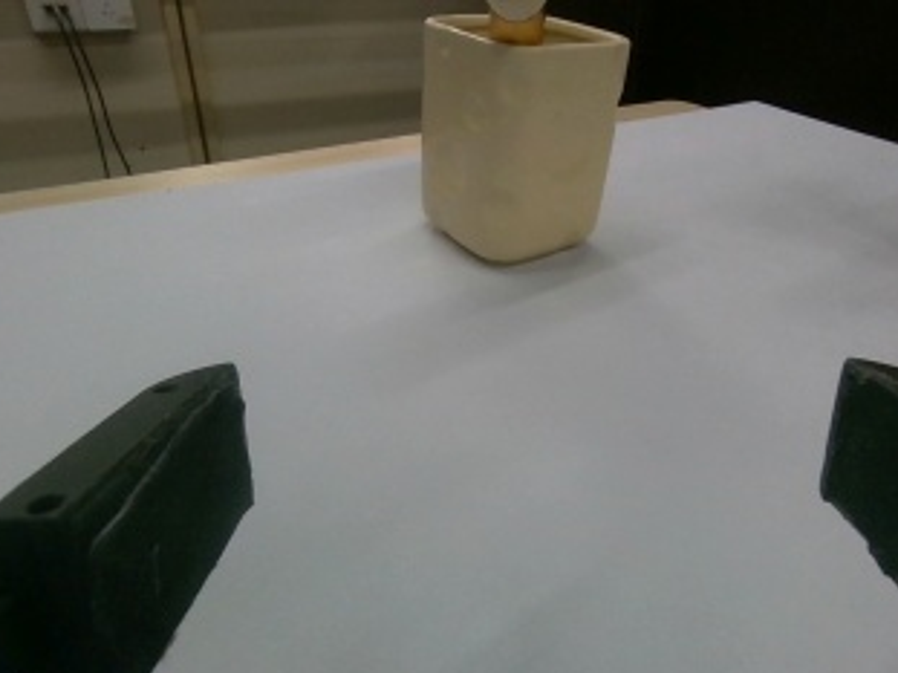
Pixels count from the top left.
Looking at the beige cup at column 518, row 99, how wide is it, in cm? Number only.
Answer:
9.6
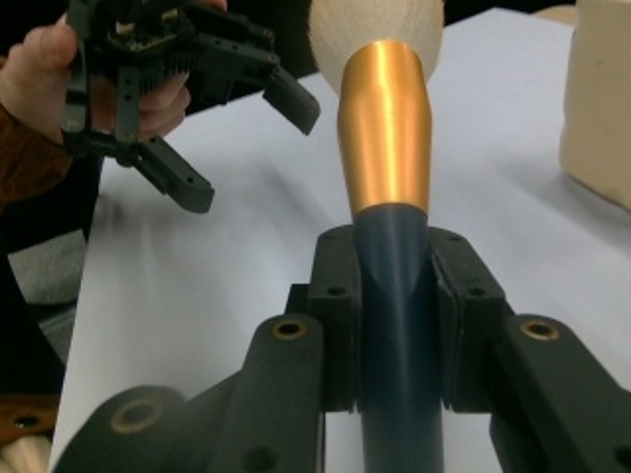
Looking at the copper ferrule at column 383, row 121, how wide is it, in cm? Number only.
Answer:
1.9
